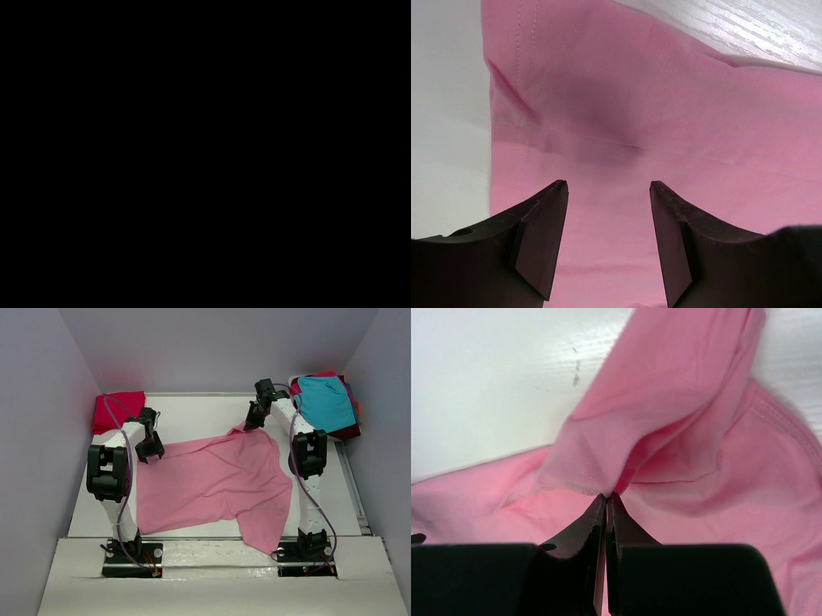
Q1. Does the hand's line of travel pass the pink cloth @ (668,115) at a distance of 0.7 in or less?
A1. No.

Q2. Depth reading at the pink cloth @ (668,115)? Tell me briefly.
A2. Somewhere near 5.9 in.

